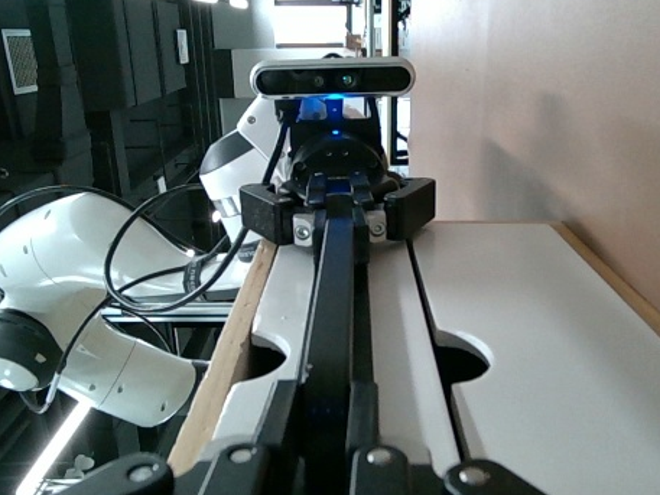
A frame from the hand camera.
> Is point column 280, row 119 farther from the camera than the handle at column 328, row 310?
yes
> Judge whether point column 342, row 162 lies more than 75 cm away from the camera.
no
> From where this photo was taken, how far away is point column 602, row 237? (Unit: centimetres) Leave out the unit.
32.1
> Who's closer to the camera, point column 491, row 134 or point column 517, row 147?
point column 517, row 147
